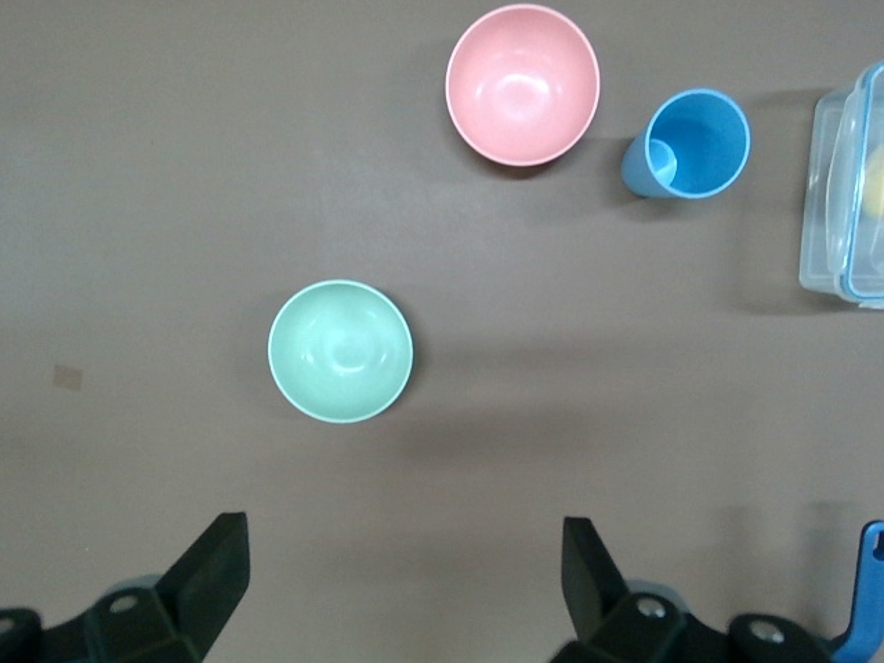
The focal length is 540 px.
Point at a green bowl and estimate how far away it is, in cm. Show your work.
Position in the image: (339, 346)
Edge pixels: (268, 351), (412, 351)
Size in the image = 412 - 268 = 144 px
Real size: about 13.7 cm
Depth = focal length * real size / size in the image = 540 * 13.7 / 144 = 51.4 cm
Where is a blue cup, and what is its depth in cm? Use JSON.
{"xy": [688, 152], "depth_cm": 49.5}
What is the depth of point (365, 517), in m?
0.58
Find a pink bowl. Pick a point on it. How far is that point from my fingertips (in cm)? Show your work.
Where the fingertips would meet: pixel (410, 528), depth: about 16.4 cm
Pink bowl: pixel (522, 68), depth: about 49.7 cm
Forward = object depth - fingertip depth = 49.7 - 16.4 = 33.3 cm
Right of the fingertips: about 8.3 cm
Down from the fingertips: about -30.8 cm
Distance = sqrt(forward^2 + right^2 + down^2) = sqrt(33.3^2 + 8.3^2 + (-30.8)^2) = 46.1 cm
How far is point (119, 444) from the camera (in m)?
0.57
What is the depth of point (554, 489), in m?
0.57
